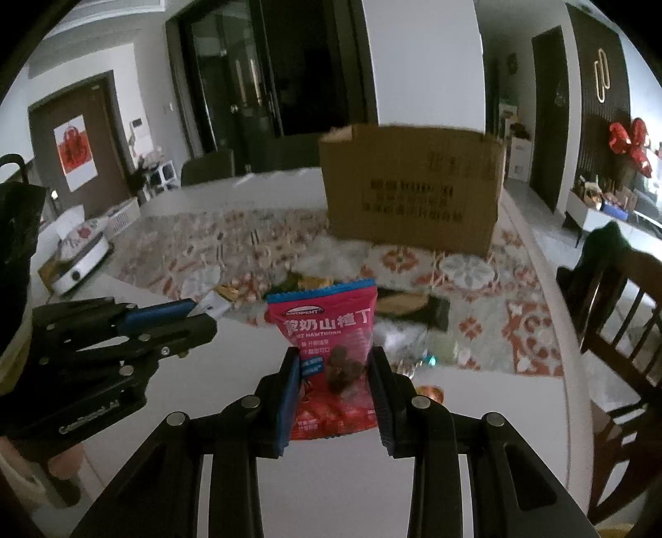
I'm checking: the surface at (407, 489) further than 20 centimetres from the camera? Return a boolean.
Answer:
false
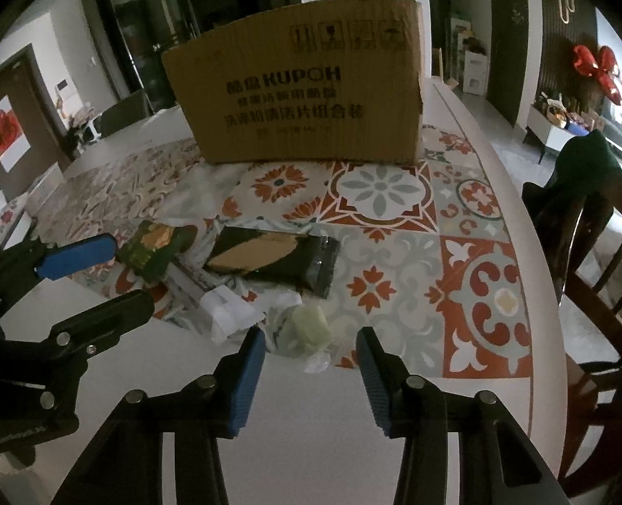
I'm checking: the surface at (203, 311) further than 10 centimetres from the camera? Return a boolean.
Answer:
true
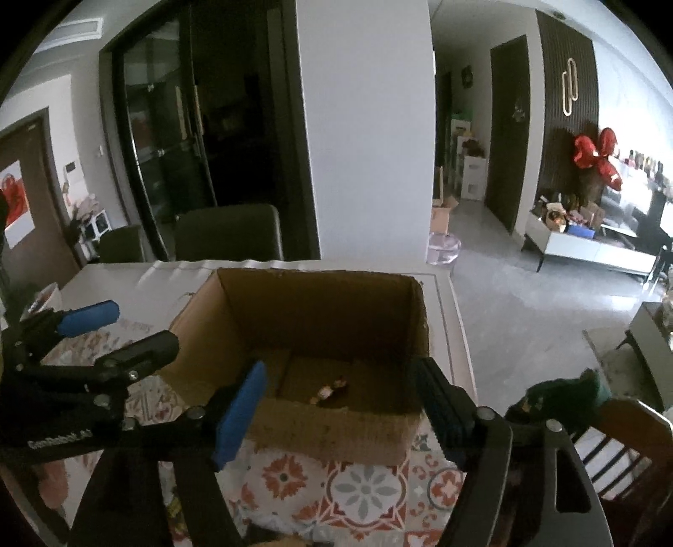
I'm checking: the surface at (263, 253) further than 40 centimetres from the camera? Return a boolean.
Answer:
true
